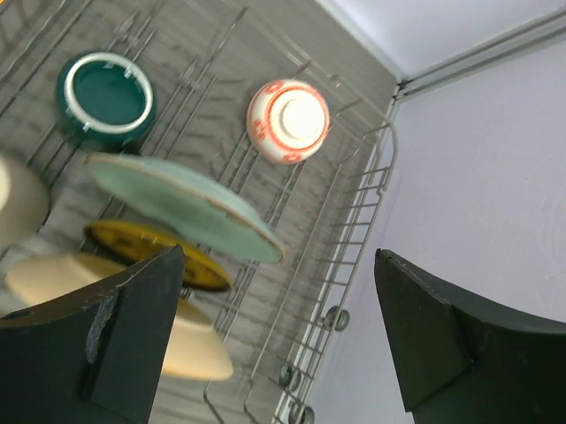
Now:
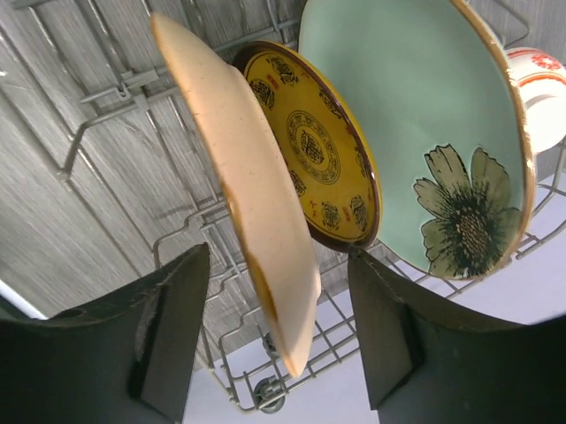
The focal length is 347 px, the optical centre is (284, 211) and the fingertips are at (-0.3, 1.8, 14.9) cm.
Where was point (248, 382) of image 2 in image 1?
[280, 421]
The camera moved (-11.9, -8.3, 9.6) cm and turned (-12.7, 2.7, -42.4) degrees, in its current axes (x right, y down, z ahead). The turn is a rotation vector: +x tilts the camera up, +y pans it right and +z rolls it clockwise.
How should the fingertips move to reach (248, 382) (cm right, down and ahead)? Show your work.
In image 1: (280, 421)
Lens distortion: small
With the camera's turn undone = (280, 421) rotated by (12.7, -2.7, 42.4) degrees = (162, 278)
Disparity in y = 278 - 382 = -104 px
Pixels from centre = 278 - 211 = 67 px
Depth = (focal length * move down - pixels from centre * move ahead) / disparity = (347 * (-8.3) - 67 * 9.6) / (-104) = (-2880.1 - 643.2) / (-104) = -3523.3 / (-104) = 33.9 cm
Right of the camera = (x - centre x) * depth / focal length = (248 - 284) * 33.9 / 347 = -3.5 cm
Down from the camera = (y - centre y) * depth / focal length = (382 - 211) * 33.9 / 347 = 16.7 cm
From the fingertips = (right, down, depth) - fingertips = (-3.5, 16.7, 33.9) - (-0.3, 1.8, 14.9) = (-3.2, 14.9, 19.0) cm
If I closed now, would that point be between the fingertips? no
